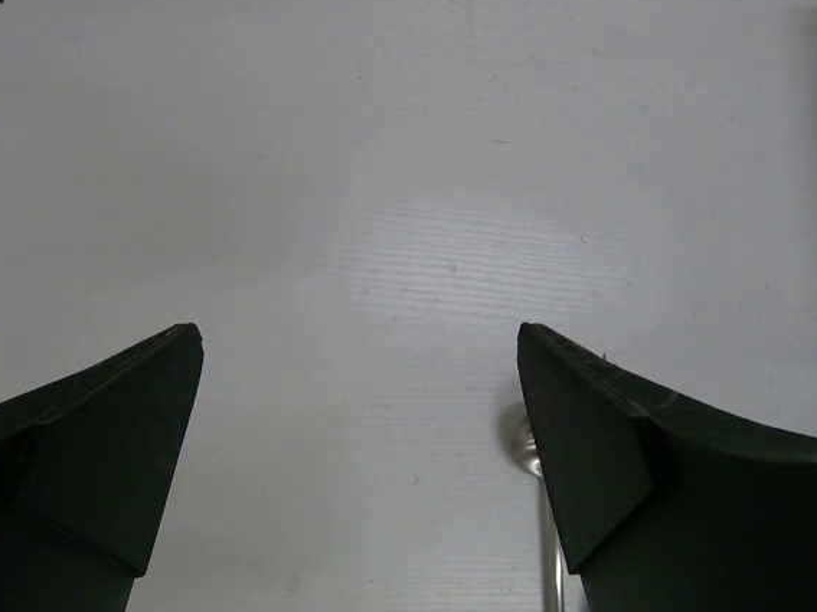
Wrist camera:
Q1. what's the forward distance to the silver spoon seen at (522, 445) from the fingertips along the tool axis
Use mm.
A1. 48

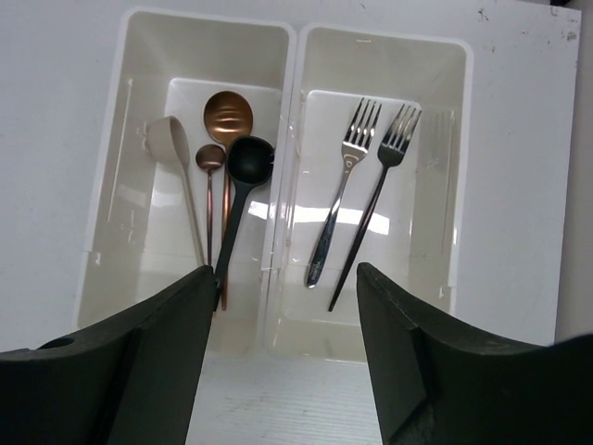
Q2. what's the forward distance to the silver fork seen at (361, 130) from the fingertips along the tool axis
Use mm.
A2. 231

